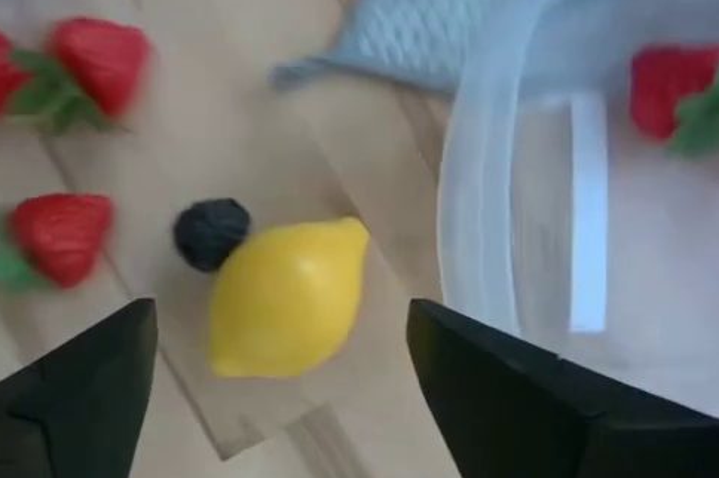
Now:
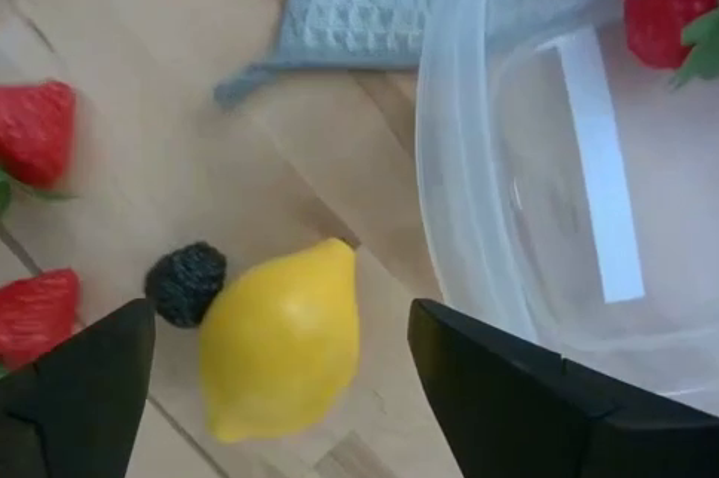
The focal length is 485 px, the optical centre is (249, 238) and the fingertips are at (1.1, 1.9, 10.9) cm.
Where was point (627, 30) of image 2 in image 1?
[631, 100]
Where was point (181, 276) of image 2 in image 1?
[212, 221]
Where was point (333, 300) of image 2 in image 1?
[341, 272]
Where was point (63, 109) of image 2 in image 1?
[135, 51]
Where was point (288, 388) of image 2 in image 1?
[288, 338]
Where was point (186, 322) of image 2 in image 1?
[206, 267]
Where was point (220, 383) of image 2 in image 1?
[229, 320]
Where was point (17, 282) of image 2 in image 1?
[61, 194]
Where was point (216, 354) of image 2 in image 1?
[228, 299]
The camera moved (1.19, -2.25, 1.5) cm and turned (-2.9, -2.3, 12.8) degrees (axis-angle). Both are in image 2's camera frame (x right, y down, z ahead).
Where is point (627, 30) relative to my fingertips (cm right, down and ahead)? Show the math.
In image 1: (631, 100)
Lens distortion: small
With the camera's turn undone = (631, 100) rotated by (2.9, 2.3, -12.8) degrees = (626, -20)
Shift in y = -20 - 30 = -50 px
Pixels from centre = -20 - 238 = -258 px
Depth = (focal length · move down - pixels from centre · move ahead) / shift = (485 · (-2.25) - (-258) · 1.5) / (-50) = (-1091.25 - (-387)) / (-50) = -704.25 / (-50) = 14.1 cm
Right of the camera ≈ 11.2 cm
Down from the camera ≈ -6.2 cm
Offset = (right, down, depth) - fingertips = (11.2, -6.2, 14.1) - (1.1, 1.9, 10.9) = (10.1, -8.1, 3.2) cm
Between the fingers? no
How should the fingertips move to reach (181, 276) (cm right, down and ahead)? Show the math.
In image 1: (212, 221)
Lens distortion: small
With the camera's turn undone = (212, 221) rotated by (2.9, 2.3, -12.8) degrees = (226, 203)
Shift in y = 203 - 276 = -73 px
Pixels from centre = 203 - 238 = -35 px
Depth = (focal length · move down - pixels from centre · move ahead) / shift = (485 · (-2.25) - (-35) · 1.5) / (-73) = (-1091.25 - (-52.5)) / (-73) = -1038.75 / (-73) = 14.2 cm
Right of the camera = (x - centre x) · depth / focal length = (181 - 249) · 14.2 / 485 = -2.0 cm
Down from the camera = (y - centre y) · depth / focal length = (276 - 238) · 14.2 / 485 = 1.1 cm
Offset = (right, down, depth) - fingertips = (-2.0, 1.1, 14.2) - (1.1, 1.9, 10.9) = (-3.1, -0.8, 3.3) cm
Between the fingers? no
